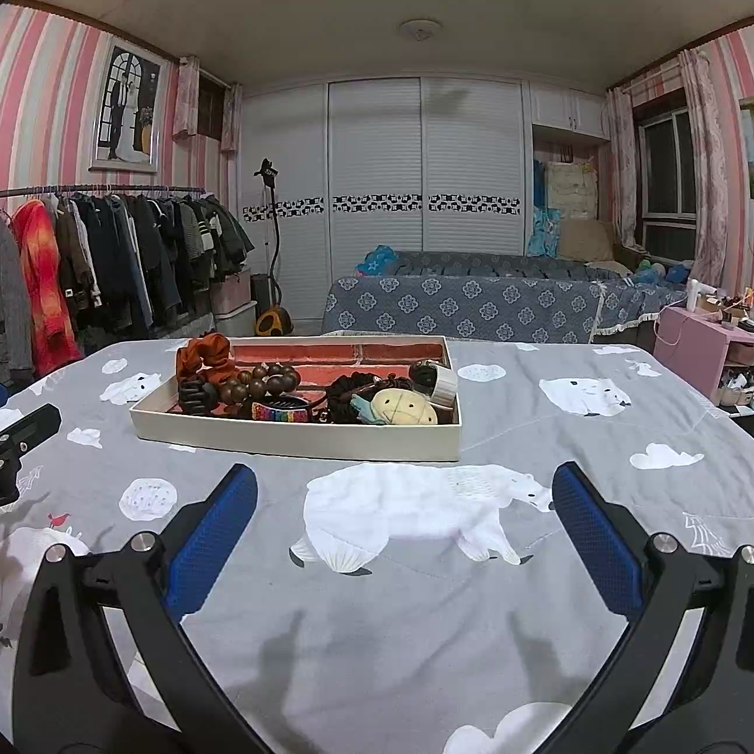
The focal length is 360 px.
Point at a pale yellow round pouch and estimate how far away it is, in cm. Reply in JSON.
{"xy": [404, 406], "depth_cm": 29.7}
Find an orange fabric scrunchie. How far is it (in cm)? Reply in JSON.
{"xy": [203, 354], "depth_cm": 37.5}
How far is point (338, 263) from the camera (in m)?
3.476
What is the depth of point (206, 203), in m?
2.147
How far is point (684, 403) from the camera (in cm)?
32.6
